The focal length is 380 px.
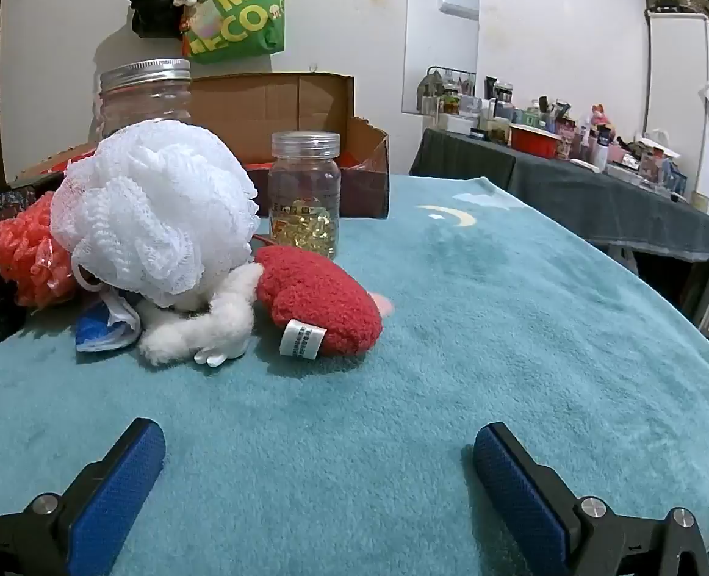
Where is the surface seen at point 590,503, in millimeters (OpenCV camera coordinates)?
(55, 46, 62)

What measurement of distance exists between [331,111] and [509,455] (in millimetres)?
513

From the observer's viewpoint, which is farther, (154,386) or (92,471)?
(154,386)

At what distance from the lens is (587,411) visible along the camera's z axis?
0.408 ft

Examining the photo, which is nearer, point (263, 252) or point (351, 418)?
point (351, 418)

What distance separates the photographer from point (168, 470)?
90mm

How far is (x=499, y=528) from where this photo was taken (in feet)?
0.271

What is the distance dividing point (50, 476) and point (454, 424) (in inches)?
5.29

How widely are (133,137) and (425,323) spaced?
15.7cm

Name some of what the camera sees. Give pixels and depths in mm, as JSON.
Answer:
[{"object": "capsule bottle", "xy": [305, 191], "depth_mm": 208}, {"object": "red plush heart", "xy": [321, 295], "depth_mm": 137}, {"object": "cluttered dark table", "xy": [595, 185], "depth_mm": 798}, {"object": "open cardboard box", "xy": [296, 106], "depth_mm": 489}, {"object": "big white bath pouf", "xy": [156, 210], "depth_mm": 122}]

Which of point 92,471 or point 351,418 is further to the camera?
point 351,418

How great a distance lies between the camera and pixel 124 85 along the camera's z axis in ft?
0.503

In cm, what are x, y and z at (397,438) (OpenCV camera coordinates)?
(1.4, 4.7, 11.2)

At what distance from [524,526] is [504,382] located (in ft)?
0.240

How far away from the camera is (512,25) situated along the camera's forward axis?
1157 millimetres

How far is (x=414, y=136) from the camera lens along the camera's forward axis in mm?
1357

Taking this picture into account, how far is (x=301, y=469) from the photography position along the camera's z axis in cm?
9.8

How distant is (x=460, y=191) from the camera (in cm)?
47.0
